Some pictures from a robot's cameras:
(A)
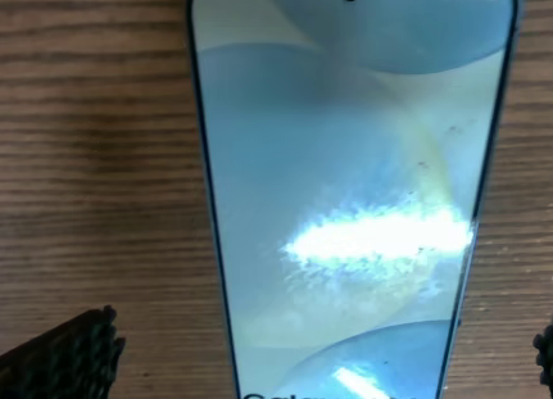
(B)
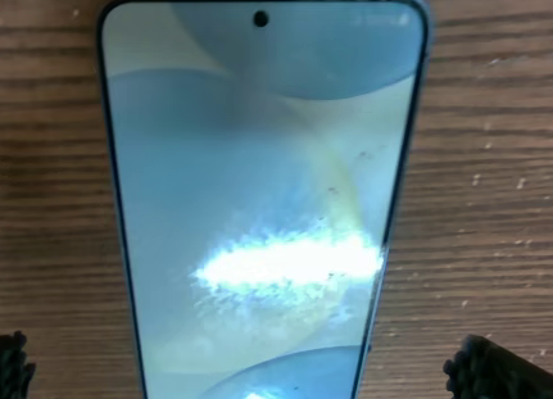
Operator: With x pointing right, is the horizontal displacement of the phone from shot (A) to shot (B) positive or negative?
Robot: negative
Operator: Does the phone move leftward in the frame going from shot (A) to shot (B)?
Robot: yes
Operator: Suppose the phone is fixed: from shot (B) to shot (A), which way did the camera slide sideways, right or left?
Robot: left
